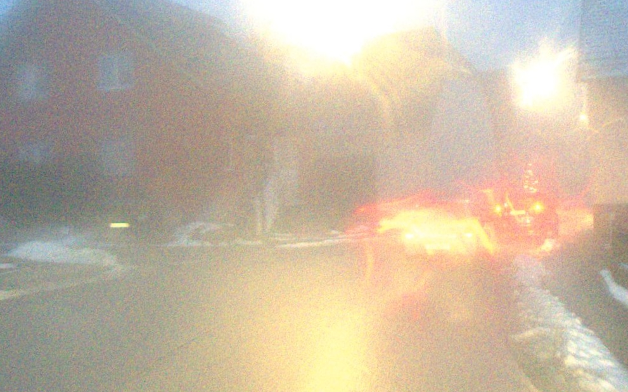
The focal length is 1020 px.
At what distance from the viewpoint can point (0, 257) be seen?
19704 millimetres

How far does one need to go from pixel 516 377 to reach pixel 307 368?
1.85 metres

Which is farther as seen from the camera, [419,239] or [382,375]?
[419,239]

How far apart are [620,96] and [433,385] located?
811 inches

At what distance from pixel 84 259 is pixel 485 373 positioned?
542 inches

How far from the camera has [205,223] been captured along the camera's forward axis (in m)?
30.3

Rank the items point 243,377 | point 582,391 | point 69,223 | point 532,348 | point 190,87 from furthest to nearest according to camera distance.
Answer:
point 190,87
point 69,223
point 532,348
point 243,377
point 582,391

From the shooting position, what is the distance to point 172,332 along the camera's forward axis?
450 inches

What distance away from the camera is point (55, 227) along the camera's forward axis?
1184 inches

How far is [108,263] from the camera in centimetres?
2080

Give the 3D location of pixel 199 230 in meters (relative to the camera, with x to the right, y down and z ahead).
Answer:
(-3.38, 0.98, 30.08)

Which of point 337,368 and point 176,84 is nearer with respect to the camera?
point 337,368

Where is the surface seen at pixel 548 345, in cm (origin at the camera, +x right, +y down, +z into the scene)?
(239, 145, 1044)

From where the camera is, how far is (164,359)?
9725 mm

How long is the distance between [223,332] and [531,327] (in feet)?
11.6

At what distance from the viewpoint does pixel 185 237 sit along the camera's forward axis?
101ft

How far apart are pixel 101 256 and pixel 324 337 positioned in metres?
10.6

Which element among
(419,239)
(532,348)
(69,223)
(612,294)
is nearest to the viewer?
(532,348)

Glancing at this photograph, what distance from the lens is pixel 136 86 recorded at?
3557 centimetres

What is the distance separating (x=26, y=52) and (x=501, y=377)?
3158 cm

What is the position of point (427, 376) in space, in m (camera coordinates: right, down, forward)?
(1.00, 1.51, 8.98)

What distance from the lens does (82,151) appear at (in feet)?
120

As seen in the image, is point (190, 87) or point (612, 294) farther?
point (190, 87)
